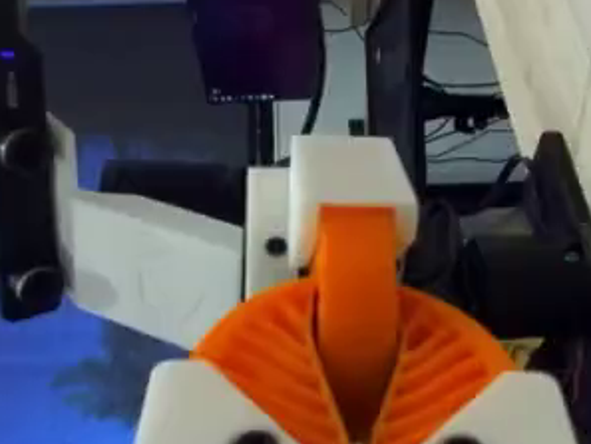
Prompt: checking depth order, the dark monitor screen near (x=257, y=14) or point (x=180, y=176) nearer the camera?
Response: Point (x=180, y=176)

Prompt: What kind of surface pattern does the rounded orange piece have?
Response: It has slanted ridges or grooves on both sides of its middle.

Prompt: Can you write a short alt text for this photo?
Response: A close view of an orange and white gripper in front of dark screens and a tangle of cables.

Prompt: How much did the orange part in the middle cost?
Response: Can't tell from the photo.

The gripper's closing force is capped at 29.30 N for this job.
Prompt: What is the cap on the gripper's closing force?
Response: 29.30 N

